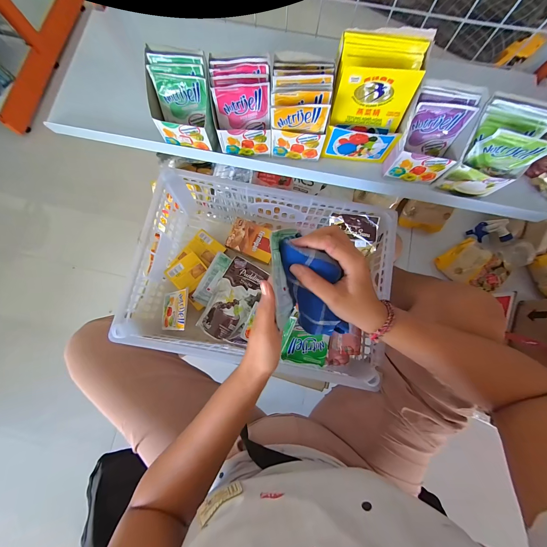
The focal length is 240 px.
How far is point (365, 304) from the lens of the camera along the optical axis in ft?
0.908

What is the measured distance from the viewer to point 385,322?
0.284 metres

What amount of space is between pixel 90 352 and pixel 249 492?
348mm

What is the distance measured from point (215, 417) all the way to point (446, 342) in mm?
278

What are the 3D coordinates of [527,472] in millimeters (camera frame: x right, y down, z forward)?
(243, 191, 232)

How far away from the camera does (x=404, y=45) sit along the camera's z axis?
0.302 metres

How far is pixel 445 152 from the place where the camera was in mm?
378

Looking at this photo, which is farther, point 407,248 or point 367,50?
point 407,248

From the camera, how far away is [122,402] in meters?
0.397

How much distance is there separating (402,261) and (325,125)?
0.627 meters

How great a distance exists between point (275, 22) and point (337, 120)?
0.302 m

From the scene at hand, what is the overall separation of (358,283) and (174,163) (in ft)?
2.307

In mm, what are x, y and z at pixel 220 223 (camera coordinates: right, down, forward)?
(-127, -119, 581)

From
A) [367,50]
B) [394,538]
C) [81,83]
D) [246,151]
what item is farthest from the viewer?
[81,83]

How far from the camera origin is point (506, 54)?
3.334 ft

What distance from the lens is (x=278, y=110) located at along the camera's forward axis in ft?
1.083

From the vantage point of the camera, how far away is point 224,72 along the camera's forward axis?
326 millimetres

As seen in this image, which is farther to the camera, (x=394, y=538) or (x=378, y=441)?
(x=378, y=441)

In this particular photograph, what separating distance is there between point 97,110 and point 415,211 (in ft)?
2.909

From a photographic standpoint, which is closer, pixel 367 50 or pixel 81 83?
pixel 367 50

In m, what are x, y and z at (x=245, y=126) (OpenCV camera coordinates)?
(-0.043, -0.227, 0.374)

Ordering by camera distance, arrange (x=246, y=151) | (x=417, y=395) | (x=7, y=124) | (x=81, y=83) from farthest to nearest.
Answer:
(x=7, y=124), (x=81, y=83), (x=246, y=151), (x=417, y=395)

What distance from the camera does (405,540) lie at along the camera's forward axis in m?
0.190
